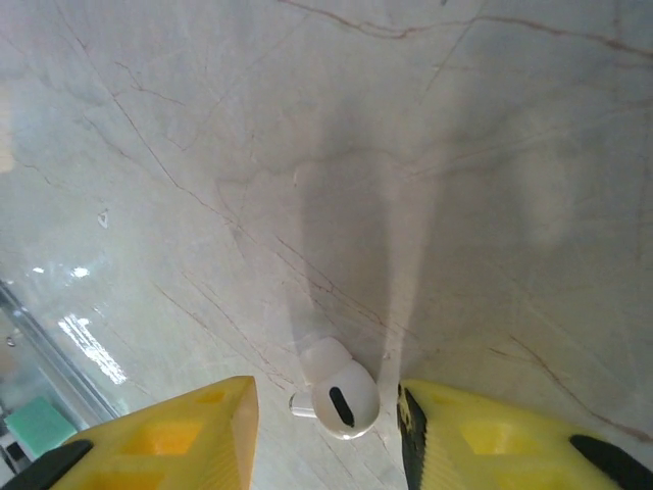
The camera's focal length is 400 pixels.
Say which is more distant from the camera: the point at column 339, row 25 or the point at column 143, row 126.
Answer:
the point at column 143, row 126
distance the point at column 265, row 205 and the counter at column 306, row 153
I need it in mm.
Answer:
19 mm
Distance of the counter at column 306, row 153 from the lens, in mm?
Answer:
79 mm
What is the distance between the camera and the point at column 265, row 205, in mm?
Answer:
92 mm
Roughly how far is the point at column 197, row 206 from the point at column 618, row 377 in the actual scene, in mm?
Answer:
98 mm
